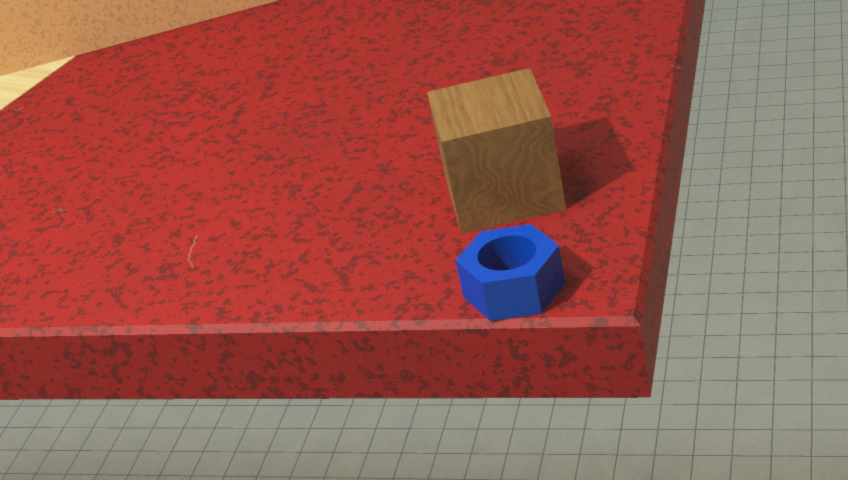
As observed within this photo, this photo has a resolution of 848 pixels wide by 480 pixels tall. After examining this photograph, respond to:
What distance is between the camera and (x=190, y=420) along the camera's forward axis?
1.66 m

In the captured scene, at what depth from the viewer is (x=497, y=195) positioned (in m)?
0.45

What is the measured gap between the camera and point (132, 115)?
56.4cm

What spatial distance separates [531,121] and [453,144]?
0.02m

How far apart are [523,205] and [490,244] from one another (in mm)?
32

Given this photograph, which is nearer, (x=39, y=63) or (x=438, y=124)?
(x=438, y=124)

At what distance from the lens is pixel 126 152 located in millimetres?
540

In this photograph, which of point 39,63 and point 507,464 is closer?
point 39,63

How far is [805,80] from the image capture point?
79.56 inches

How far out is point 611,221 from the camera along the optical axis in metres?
0.44

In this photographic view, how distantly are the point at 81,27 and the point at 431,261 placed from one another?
9.65 inches

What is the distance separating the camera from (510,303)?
16.08 inches

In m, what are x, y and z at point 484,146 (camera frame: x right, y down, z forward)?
(0.018, -0.028, 0.436)

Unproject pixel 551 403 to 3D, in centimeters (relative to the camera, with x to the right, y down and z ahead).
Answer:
(13.6, 17.4, 156.5)

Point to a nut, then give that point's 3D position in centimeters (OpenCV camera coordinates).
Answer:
[513,285], at (2.5, 1.3, 40.5)

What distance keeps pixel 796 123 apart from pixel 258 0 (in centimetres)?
142.4

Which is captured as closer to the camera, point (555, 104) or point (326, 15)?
point (555, 104)

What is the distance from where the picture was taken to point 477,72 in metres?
0.54
